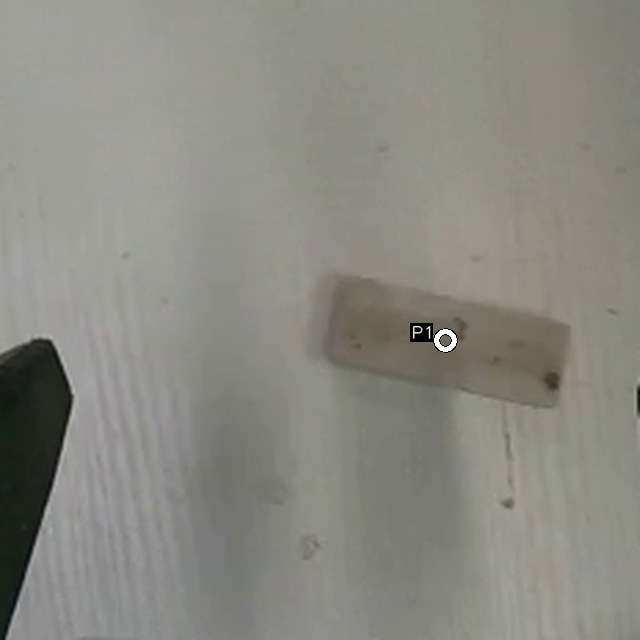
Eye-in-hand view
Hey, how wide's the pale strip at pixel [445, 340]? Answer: 21 mm.
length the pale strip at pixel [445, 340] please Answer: 59 mm.
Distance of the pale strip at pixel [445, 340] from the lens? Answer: 258 mm.
